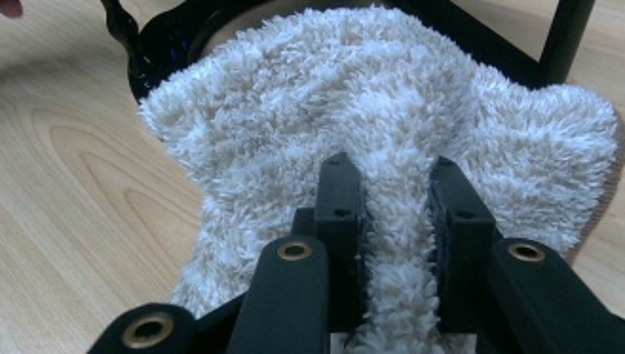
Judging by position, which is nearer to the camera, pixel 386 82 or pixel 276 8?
pixel 386 82

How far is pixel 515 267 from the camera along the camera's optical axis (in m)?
0.065

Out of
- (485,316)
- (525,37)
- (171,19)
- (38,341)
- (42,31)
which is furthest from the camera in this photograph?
(42,31)

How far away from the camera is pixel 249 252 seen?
0.110 metres

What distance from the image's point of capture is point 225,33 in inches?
12.99

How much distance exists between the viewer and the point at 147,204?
221 millimetres

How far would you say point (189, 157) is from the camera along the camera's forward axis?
11.8 centimetres

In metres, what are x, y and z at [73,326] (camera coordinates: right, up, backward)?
(-0.099, -0.062, -0.181)

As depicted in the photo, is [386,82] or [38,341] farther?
[38,341]

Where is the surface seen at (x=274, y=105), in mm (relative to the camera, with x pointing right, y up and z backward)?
(-11, 22, -128)

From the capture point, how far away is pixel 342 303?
8.1cm

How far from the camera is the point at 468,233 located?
0.076m

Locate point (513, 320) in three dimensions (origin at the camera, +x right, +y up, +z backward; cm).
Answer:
(3.0, -2.1, -6.0)

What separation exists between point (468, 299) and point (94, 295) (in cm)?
16.9

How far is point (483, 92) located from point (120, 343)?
0.450ft

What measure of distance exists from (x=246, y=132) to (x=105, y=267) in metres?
0.120

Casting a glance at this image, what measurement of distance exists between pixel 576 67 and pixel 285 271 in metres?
0.273

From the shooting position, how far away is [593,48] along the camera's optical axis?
0.267 meters

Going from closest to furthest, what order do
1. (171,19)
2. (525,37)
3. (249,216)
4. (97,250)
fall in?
(249,216)
(97,250)
(525,37)
(171,19)

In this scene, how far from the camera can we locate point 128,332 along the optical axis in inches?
2.36

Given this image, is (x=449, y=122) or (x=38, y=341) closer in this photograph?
(x=449, y=122)

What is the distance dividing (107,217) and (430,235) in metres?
0.183

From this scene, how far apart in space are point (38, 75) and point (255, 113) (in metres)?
0.273
